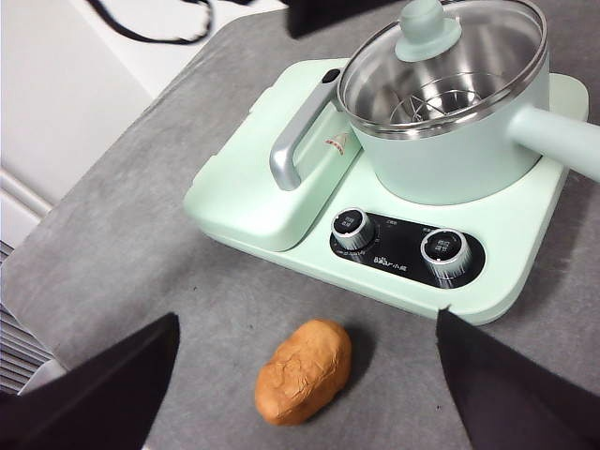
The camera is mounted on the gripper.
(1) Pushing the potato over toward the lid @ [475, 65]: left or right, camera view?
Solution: right
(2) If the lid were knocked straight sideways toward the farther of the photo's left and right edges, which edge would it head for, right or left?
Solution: left
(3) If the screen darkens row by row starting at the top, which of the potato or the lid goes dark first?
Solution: the lid
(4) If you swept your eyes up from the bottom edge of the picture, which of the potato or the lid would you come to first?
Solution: the potato
